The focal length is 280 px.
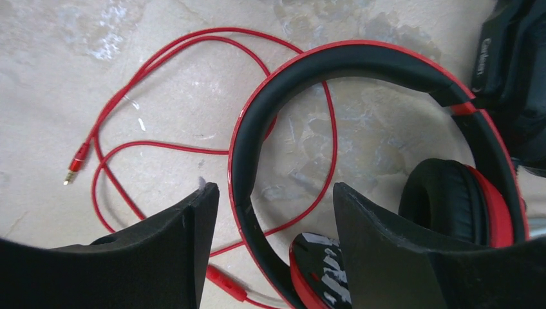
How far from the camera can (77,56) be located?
201mm

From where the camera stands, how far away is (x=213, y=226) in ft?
0.443

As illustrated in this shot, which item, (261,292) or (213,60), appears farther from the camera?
(261,292)

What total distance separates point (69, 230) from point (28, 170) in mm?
57

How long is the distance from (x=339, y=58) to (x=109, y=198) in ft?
0.667

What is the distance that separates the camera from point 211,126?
0.698 feet

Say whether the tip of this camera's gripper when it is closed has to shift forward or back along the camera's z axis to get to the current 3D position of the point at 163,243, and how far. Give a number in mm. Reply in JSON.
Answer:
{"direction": "back", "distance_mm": 71}

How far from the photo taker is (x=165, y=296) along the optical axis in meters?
0.080

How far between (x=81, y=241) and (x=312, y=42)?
24.4 cm

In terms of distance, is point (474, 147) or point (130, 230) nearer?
point (130, 230)

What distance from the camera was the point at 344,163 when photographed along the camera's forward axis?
0.721 ft

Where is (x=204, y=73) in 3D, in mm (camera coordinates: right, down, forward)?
(-54, -63, 205)

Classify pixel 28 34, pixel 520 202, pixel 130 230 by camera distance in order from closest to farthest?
pixel 130 230 < pixel 520 202 < pixel 28 34

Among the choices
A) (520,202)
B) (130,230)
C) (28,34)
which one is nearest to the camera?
(130,230)

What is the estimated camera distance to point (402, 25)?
0.657 feet

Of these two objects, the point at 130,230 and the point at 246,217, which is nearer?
the point at 130,230

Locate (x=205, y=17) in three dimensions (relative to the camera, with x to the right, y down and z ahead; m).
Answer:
(-0.052, -0.101, 0.197)

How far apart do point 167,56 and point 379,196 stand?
0.640 ft

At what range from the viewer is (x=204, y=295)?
241 mm

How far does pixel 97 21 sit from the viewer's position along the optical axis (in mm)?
197

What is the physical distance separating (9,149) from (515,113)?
34.8 cm

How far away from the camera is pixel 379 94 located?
0.689 ft

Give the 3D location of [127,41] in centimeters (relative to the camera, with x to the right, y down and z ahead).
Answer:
(-10.9, -8.5, 19.9)

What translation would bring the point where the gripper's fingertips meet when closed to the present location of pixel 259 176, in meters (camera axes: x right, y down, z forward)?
(-0.013, -0.001, 0.071)

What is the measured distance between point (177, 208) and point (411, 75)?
0.498 ft

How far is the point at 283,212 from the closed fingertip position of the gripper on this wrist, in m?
0.083

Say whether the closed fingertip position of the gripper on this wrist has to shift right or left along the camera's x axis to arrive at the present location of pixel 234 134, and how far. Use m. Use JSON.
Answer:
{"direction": "left", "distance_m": 0.026}
